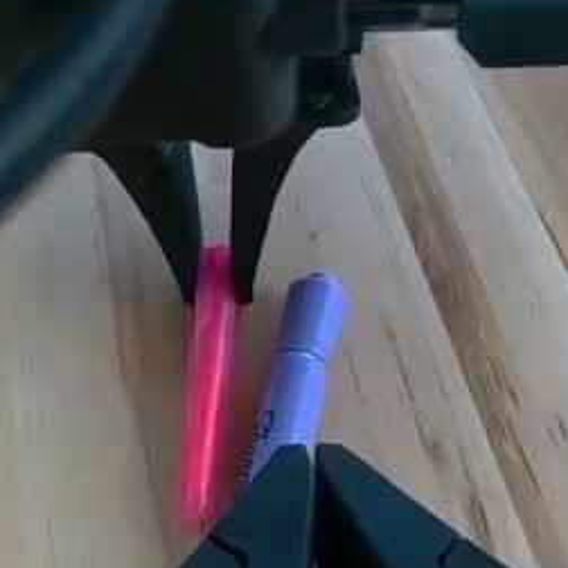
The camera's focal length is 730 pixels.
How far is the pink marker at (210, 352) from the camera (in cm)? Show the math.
Physical size ≈ 8.4 cm
Edges: (194, 526), (221, 246)
Size in the image = √((221 − 194)² + (526 − 246)²) = 281 px
Depth = focal length × physical size / size in the image = 730 × 8.4 / 281 = 21.8 cm
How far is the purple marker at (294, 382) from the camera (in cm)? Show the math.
Physical size ≈ 1.5 cm
Edges: (271, 376), (323, 390)
Size in the image = √((323 − 271)² + (390 − 376)²) = 54 px
Depth = focal length × physical size / size in the image = 730 × 1.5 / 54 = 20.3 cm
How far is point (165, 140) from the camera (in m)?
0.126
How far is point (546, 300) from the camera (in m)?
0.226
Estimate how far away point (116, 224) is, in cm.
24.4
